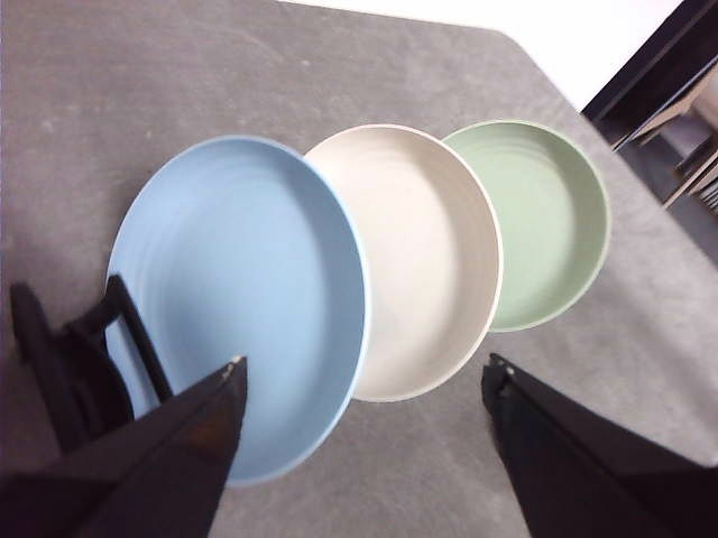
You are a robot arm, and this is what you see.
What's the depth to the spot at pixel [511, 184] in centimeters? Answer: Estimated at 49.7 centimeters.
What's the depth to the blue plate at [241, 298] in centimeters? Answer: Estimated at 33.2 centimeters.
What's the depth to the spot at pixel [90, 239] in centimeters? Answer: Estimated at 40.5 centimeters.
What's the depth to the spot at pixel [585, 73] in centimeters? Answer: Estimated at 141.1 centimeters.
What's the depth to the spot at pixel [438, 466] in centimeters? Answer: Estimated at 42.1 centimeters.
